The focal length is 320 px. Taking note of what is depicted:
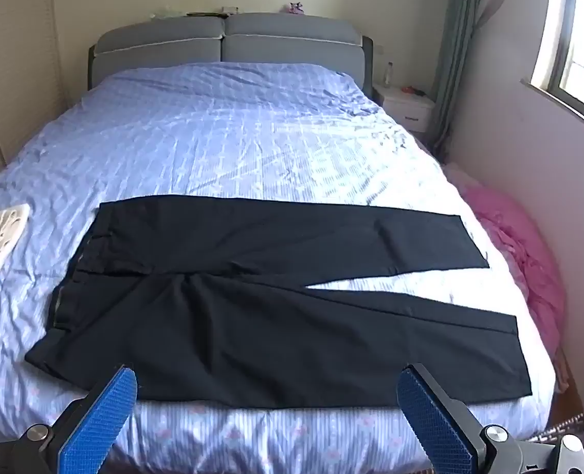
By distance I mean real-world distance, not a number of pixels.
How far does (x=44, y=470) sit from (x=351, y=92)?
1717mm

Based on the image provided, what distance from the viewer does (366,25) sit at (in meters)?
1.79

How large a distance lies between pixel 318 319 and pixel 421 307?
0.19 m

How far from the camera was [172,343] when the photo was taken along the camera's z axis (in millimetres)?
430

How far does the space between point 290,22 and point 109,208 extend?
1621mm

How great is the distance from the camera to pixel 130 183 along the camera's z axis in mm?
729

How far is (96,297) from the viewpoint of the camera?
0.47 m

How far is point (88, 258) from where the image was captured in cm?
54.0

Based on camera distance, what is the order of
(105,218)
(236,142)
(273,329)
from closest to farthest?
1. (273,329)
2. (105,218)
3. (236,142)

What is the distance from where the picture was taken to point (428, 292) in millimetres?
549

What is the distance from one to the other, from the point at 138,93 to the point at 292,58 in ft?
2.90

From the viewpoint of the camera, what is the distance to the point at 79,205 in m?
0.66

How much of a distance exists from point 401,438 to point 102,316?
20.21 inches

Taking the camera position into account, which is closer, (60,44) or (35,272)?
(35,272)

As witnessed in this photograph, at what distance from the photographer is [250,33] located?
5.178 ft

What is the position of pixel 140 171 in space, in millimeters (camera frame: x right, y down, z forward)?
(-405, -185, 769)

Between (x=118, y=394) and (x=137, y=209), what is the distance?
2.095 ft

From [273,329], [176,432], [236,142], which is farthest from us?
[236,142]

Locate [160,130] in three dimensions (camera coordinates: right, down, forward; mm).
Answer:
(-441, -377, 969)

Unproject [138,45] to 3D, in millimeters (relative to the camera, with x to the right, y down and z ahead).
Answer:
(-880, -1184, 1476)

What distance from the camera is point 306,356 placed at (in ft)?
1.44

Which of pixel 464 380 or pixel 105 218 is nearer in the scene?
pixel 464 380
